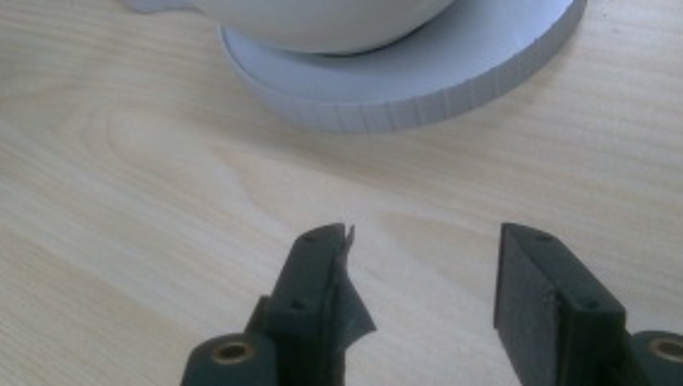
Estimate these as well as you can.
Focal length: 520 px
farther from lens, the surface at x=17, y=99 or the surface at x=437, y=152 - the surface at x=17, y=99
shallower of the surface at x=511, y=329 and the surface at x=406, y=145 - the surface at x=511, y=329
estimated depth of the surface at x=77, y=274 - 209 millimeters
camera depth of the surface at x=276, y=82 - 219 millimeters
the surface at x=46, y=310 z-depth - 204 millimeters
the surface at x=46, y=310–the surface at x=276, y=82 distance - 126 millimeters
